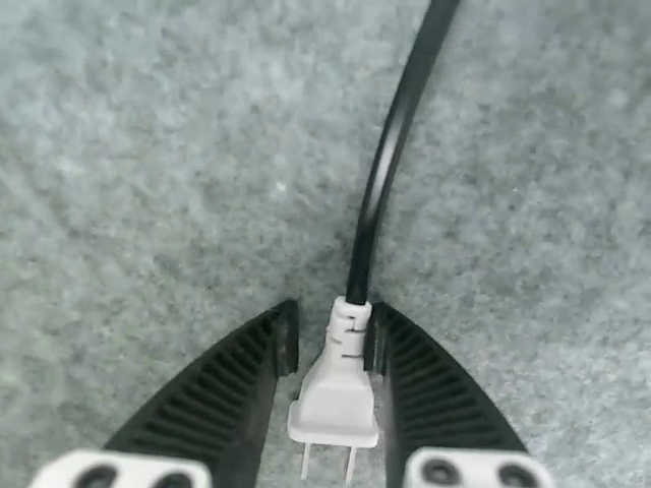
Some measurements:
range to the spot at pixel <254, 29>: 3.6 in
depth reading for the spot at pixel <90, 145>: 3.9 in
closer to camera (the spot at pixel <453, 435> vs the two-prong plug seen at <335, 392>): the spot at pixel <453, 435>
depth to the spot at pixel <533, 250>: 4.6 in
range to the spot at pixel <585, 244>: 4.6 in
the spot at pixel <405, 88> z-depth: 3.7 in
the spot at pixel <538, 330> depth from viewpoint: 4.9 in
